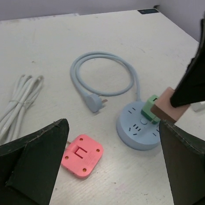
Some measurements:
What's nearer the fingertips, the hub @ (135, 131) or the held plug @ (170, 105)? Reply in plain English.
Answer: The held plug — that one's closer.
